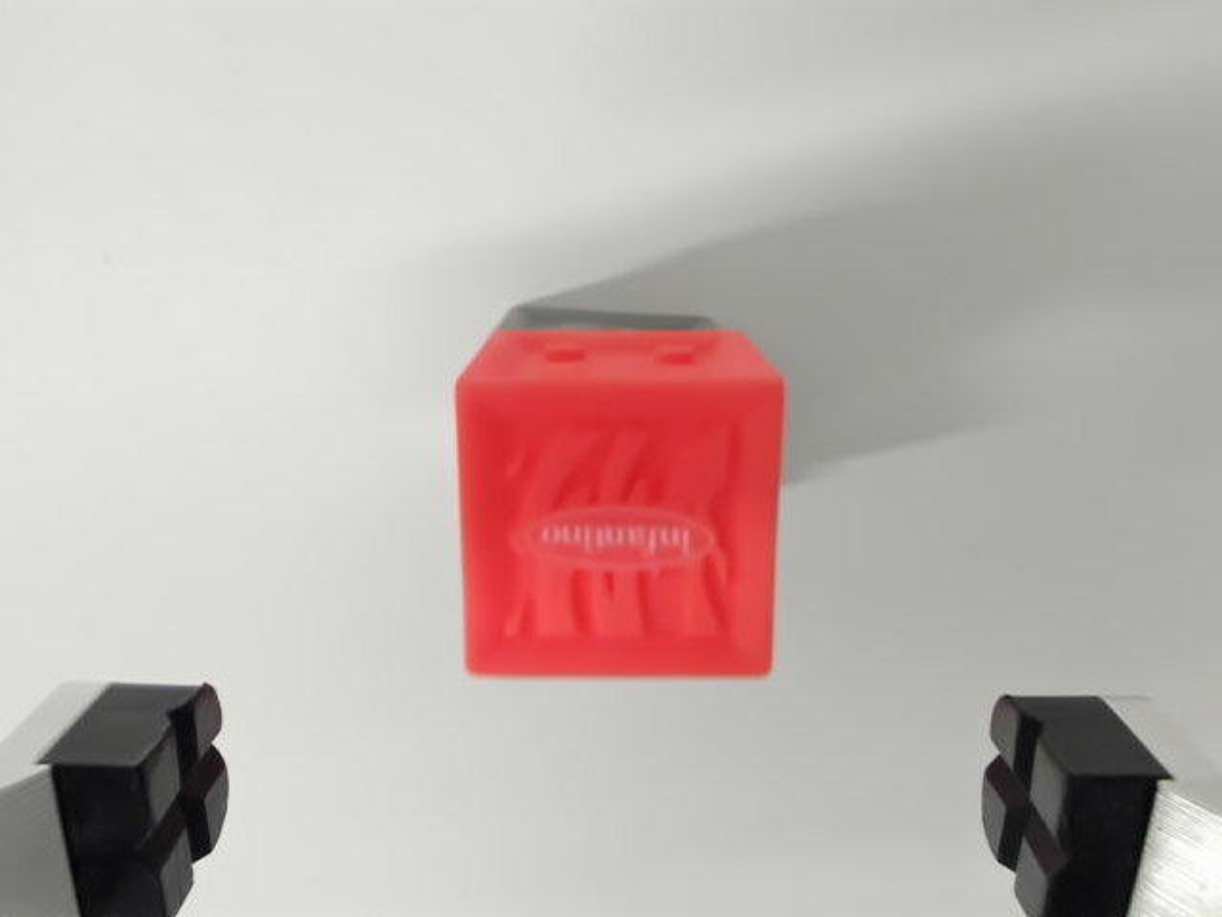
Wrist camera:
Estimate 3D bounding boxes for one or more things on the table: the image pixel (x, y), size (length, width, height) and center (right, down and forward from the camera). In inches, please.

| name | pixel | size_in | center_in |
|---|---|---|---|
| red toy block | [621, 476] | [2.2, 2.1, 4.3] | [0.1, -0.1, 8.5] |

